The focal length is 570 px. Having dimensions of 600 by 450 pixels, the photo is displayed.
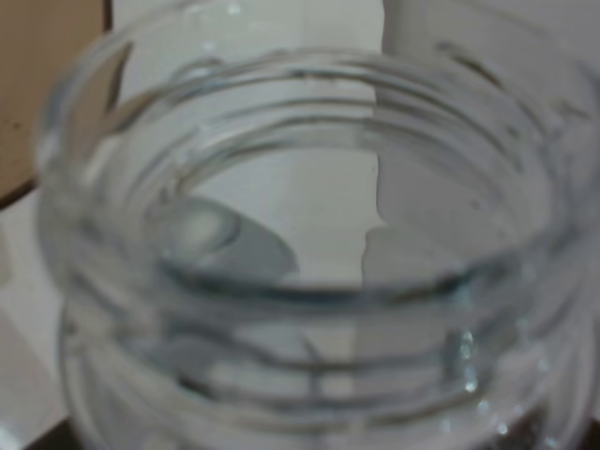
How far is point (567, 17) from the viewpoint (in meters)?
0.324

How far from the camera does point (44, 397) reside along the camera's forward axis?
8.69 inches

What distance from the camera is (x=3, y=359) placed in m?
0.207

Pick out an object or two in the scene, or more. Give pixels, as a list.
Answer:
- bottle (301,244)

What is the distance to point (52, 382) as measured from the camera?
22.1cm

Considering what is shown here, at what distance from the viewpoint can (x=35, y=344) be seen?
8.33 inches

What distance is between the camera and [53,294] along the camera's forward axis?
0.213 meters

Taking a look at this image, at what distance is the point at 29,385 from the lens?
0.215m
